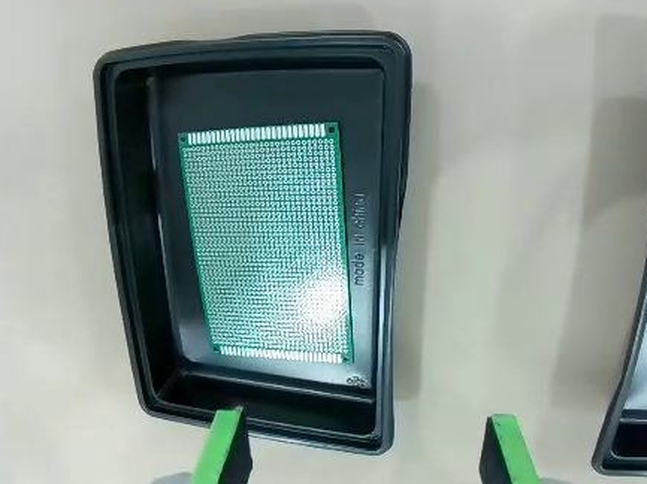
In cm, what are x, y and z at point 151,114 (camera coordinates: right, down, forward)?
(-8.5, -6.3, 25.0)

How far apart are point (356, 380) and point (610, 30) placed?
20.6cm

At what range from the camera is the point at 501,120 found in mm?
213

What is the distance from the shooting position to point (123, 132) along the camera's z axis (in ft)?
0.771

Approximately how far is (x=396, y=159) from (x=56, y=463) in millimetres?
367

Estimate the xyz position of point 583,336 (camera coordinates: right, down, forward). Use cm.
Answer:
(12.3, 4.4, 23.1)

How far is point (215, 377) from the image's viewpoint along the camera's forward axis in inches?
11.43

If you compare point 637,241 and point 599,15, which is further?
point 637,241

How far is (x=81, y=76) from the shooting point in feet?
0.846

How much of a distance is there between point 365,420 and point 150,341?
0.119 metres

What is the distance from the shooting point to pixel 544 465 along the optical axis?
258 mm

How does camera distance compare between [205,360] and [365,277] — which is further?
[205,360]

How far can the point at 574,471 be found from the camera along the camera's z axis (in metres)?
0.254

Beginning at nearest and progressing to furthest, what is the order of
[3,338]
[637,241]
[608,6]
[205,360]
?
[608,6] < [637,241] < [205,360] < [3,338]

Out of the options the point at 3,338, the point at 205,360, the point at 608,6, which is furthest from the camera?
the point at 3,338

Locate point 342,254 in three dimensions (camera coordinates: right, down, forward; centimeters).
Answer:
(0.9, 0.6, 24.9)

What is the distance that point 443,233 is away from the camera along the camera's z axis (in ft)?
0.771

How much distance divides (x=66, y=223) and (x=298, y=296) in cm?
14.6

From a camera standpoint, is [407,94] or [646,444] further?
[646,444]

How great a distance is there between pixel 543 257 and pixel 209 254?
0.161 m

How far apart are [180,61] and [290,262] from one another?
0.107 m

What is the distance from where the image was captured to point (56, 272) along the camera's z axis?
304mm

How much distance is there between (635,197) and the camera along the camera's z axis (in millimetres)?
206
